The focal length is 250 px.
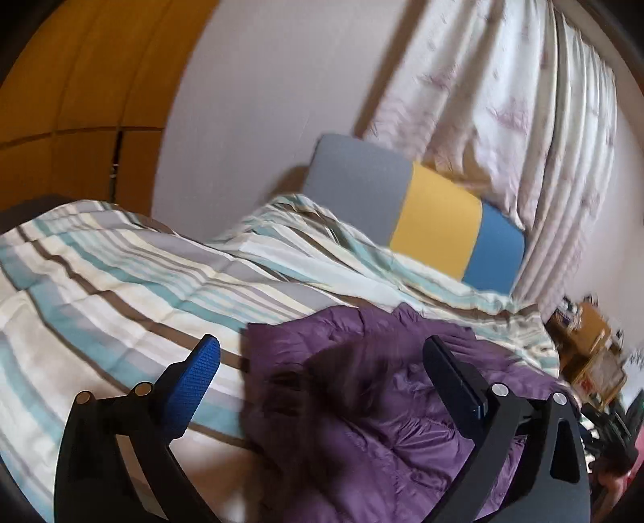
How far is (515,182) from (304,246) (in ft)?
3.813

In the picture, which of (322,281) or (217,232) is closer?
(322,281)

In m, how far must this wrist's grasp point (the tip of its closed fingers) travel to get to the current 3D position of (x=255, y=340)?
0.156

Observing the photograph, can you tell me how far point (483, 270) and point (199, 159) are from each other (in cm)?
157.4

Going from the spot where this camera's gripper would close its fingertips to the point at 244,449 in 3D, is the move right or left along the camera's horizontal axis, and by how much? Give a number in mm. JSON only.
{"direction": "left", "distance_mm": 66}

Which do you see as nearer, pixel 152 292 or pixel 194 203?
pixel 152 292

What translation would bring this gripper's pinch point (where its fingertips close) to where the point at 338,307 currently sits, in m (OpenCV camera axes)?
(0.024, 0.021, 0.223)

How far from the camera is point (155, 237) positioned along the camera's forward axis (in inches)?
14.70

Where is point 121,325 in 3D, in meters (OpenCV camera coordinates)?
(-0.228, 0.064, 0.208)

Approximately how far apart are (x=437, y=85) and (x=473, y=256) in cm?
81.7

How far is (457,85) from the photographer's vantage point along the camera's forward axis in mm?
803

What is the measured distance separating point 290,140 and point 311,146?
0.108 metres

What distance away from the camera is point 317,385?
0.215 meters

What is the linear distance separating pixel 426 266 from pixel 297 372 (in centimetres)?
84.7

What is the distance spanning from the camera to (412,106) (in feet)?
2.997

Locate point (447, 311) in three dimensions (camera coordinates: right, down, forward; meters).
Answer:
(0.447, 0.150, 0.798)

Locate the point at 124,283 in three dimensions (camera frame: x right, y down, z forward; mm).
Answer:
(-264, 20, 256)

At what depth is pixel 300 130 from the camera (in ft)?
3.551

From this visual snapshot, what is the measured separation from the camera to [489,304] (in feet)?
3.047

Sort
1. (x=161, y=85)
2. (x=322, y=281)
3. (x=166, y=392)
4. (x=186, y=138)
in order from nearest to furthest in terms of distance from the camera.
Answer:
(x=166, y=392)
(x=322, y=281)
(x=161, y=85)
(x=186, y=138)

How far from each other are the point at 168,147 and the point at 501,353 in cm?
176.1

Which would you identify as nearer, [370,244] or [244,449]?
[244,449]

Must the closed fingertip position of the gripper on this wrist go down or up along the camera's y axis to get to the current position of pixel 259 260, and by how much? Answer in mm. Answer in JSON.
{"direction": "up", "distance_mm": 51}

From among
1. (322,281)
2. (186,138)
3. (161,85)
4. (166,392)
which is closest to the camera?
(166,392)

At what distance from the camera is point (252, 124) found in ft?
3.551

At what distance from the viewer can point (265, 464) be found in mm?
156

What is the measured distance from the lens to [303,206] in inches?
33.53
